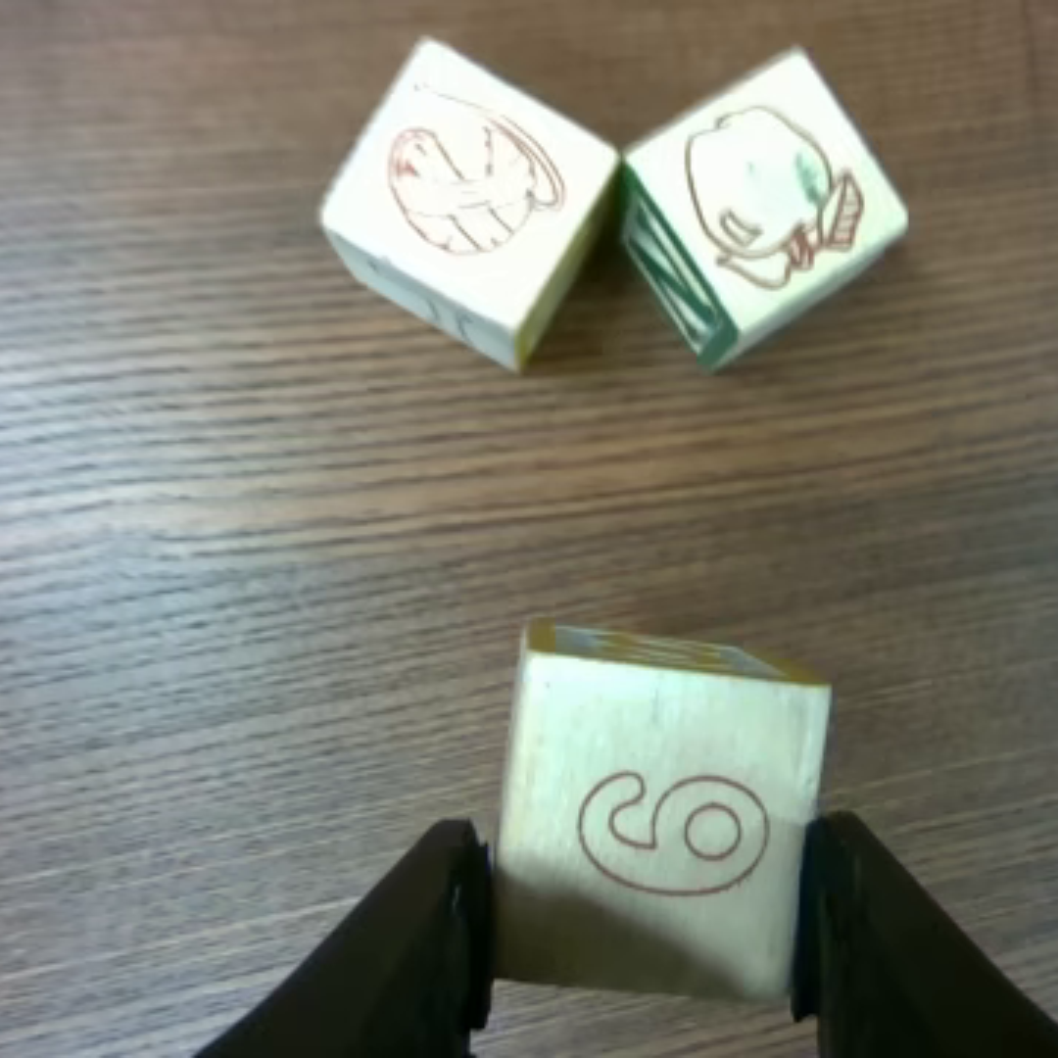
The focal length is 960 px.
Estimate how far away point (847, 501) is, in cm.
16.1
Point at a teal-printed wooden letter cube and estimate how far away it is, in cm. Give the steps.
Pixel: (762, 207)
Endpoints: (691, 112), (814, 302)
Size in pixels = sqrt((814 - 691)^2 + (302 - 112)^2) = 226 px
True size ≈ 3.1 cm
Distance = focal length * true size / size in pixels = 960 * 3.1 / 226 = 13.2 cm
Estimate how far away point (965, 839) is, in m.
0.163
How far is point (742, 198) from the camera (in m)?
0.129
